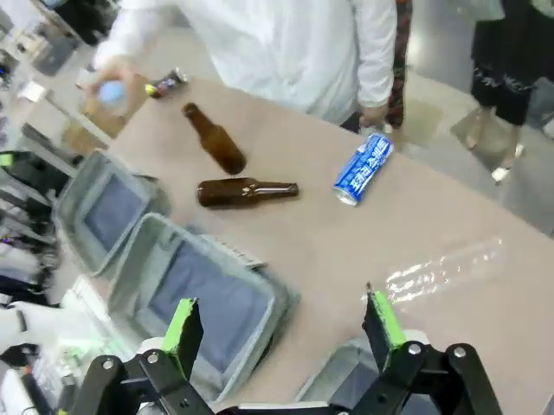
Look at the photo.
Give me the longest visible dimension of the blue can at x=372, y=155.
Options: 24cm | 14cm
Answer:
14cm
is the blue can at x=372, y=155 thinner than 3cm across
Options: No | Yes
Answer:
No
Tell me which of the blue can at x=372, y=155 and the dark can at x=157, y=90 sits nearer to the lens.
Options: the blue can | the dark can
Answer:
the blue can
